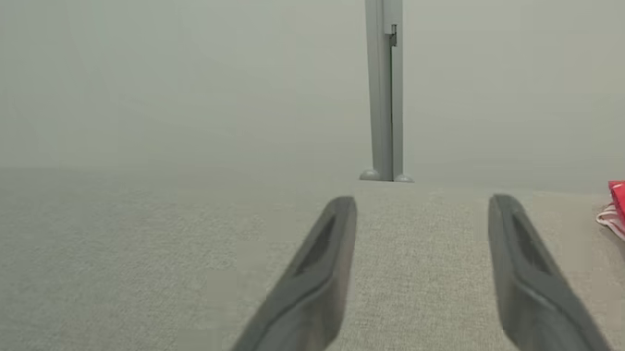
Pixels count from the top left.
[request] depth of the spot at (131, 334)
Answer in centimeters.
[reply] Its depth is about 30 centimeters.
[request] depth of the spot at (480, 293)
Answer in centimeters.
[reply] Its depth is about 29 centimeters.
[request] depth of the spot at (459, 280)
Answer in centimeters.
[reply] Its depth is about 31 centimeters.
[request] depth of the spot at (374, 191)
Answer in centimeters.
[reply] Its depth is about 47 centimeters.
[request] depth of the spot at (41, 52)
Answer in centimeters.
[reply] Its depth is about 96 centimeters.
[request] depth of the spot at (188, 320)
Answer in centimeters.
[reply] Its depth is about 31 centimeters.
